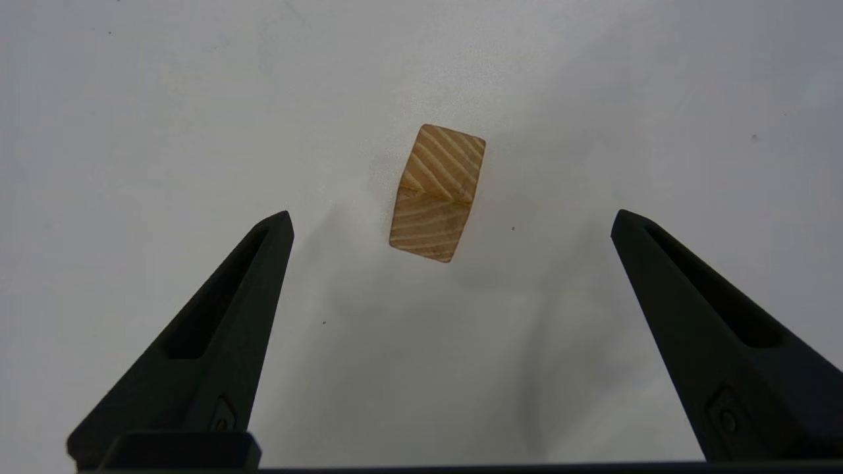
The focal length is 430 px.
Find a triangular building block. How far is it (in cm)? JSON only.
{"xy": [437, 192], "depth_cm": 13.7}
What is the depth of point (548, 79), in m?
0.154
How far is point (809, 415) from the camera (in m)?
0.063
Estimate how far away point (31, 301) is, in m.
0.170
